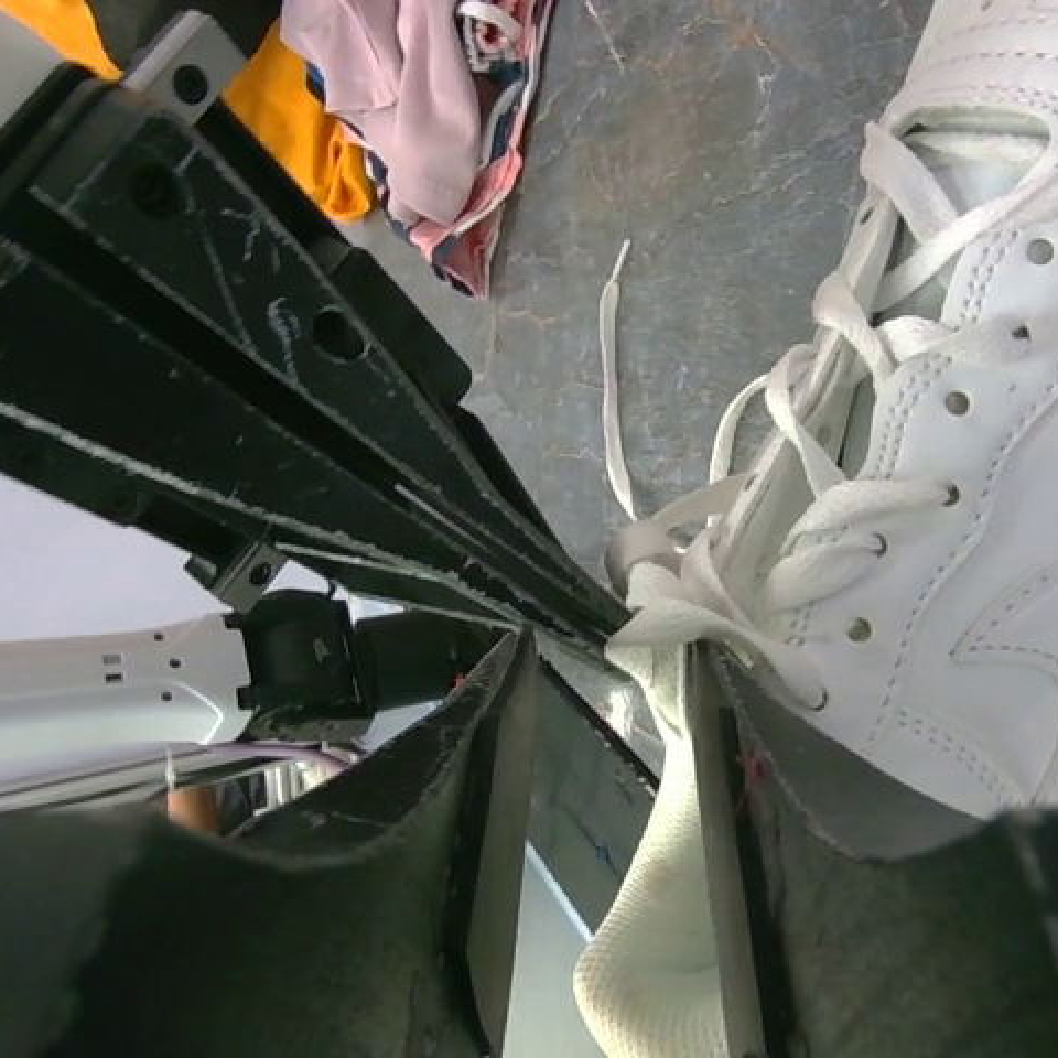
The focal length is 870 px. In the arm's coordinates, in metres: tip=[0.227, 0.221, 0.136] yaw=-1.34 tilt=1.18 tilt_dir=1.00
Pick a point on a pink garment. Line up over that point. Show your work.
Pink garment: at (393, 65)
Spot straight below the gripper: (645, 646)
Offset right in the picture ≈ -0.346 m
Offset up in the picture ≈ 0.223 m
Picture right, in the arm's axes = (cos(yaw), sin(yaw)) = (cos(-1.34), sin(-1.34)) = (0.229, -0.973)
Picture up, in the arm's axes = (-sin(yaw), cos(yaw)) = (0.973, 0.229)
Move = offset right * picture right + offset up * picture up = -0.346 * (0.229, -0.973) + 0.223 * (0.973, 0.229) = (0.138, 0.388) m
Target = tip + move = (0.227, 0.221) + (0.138, 0.388) = (0.365, 0.609) m
Length of the move = sqrt(0.138^2 + 0.388^2) = 0.412 m
Lined up before moving (within 0.02 m)? 0.412 >= 0.02, so no
